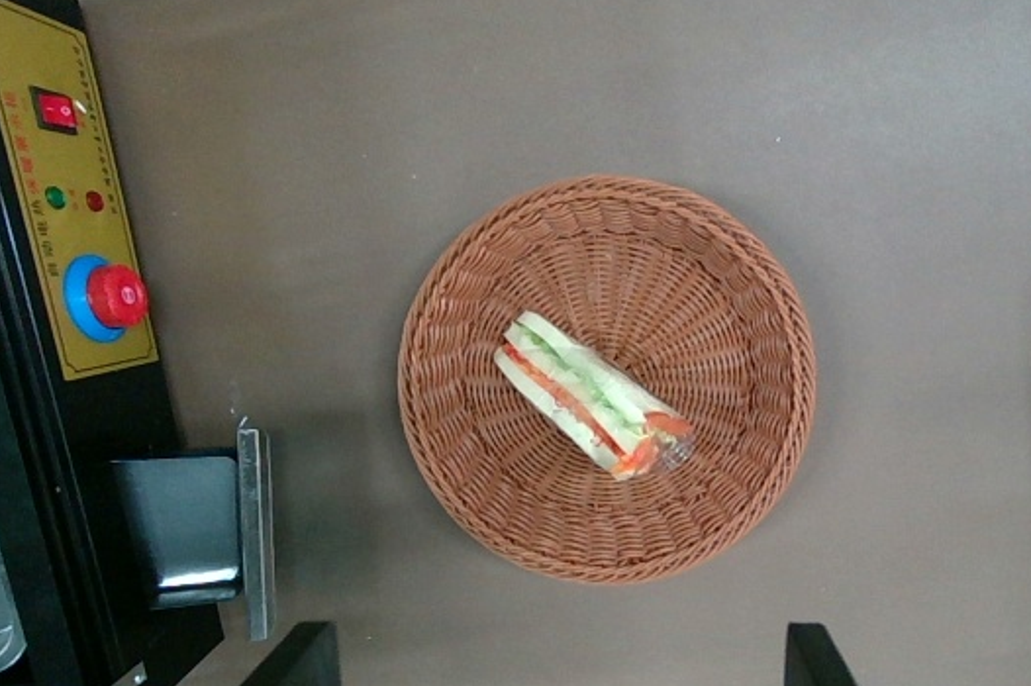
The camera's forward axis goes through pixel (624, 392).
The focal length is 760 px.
<question>From the gripper camera's point of view, where exactly is the sandwich? Please answer with x, y, z in cm using the axes x forward, y right, z up.</question>
<answer>(48.7, -2.2, -0.2)</answer>
